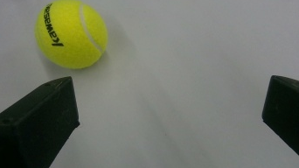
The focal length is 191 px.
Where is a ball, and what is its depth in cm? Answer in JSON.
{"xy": [71, 32], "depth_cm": 16.5}
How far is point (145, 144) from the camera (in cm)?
18.4
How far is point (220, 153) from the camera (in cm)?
18.5
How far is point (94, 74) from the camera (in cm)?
21.2
